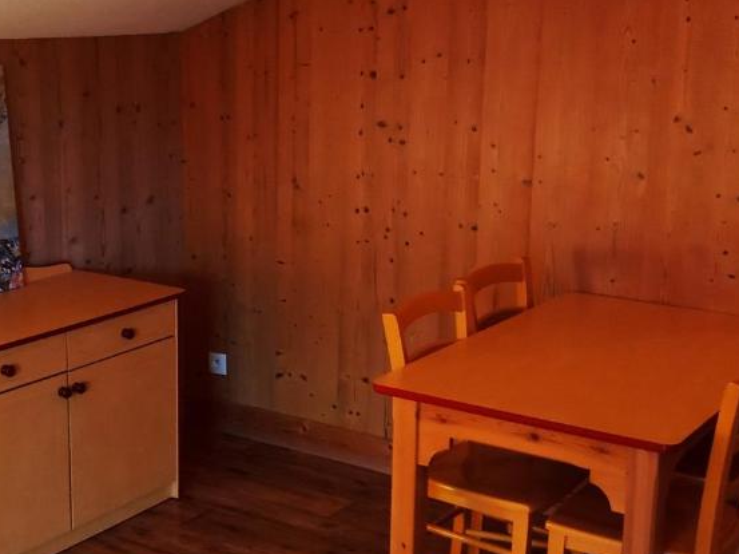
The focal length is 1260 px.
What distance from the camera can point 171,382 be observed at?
13.3 feet

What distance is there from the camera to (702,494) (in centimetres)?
299

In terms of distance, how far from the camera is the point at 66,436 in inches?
144

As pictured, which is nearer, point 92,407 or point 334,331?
point 92,407

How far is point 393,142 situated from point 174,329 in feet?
3.10

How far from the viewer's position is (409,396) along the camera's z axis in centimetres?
291

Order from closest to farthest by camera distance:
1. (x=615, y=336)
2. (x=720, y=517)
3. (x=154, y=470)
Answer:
1. (x=720, y=517)
2. (x=615, y=336)
3. (x=154, y=470)

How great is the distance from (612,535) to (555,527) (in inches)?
5.4

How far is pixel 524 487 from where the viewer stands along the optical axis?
10.3 feet

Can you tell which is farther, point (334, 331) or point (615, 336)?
point (334, 331)

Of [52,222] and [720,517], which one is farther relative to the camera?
[52,222]

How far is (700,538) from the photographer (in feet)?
9.17

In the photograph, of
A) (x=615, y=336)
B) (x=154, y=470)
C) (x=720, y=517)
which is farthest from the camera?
(x=154, y=470)

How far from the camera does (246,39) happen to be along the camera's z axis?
440 cm

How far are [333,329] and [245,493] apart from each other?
25.6 inches

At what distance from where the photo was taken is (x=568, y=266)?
390 centimetres

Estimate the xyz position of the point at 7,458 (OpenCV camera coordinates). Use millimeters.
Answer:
(-1003, 501, 3463)

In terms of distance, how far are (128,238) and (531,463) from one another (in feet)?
6.07

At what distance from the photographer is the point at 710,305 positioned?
3685 millimetres

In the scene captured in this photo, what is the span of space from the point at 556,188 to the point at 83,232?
160cm

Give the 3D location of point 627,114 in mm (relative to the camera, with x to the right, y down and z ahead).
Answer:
(754, -475, 3716)

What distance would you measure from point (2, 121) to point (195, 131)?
91 cm

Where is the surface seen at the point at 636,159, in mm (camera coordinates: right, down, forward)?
(783, -343, 3725)
